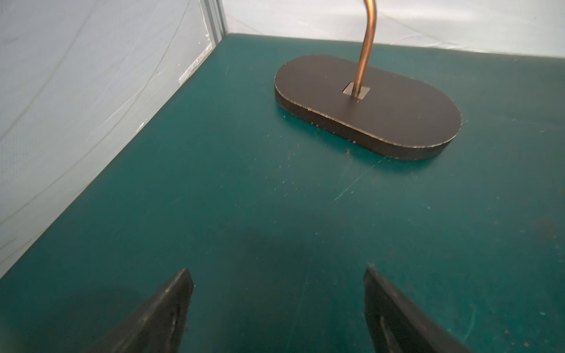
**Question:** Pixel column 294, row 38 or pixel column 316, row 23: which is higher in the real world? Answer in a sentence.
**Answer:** It's pixel column 316, row 23.

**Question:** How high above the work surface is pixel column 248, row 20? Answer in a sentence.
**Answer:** Its height is 2.0 cm.

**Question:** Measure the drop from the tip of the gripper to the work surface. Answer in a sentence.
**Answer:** The drop is 5.6 cm.

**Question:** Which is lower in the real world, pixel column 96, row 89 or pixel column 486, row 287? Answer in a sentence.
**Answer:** It's pixel column 486, row 287.

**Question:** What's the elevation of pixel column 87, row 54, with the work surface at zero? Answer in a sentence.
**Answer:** Its height is 6.8 cm.

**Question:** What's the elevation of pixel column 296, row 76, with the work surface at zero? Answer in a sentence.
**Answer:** It's 1.8 cm up.

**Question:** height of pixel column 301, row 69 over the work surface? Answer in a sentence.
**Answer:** Its height is 1.9 cm.

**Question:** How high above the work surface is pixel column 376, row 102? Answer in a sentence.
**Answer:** It's 1.8 cm up.

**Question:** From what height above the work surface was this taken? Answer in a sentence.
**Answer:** The camera is at 16.2 cm.

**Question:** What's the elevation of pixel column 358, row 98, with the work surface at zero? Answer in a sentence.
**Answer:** Its height is 1.8 cm.

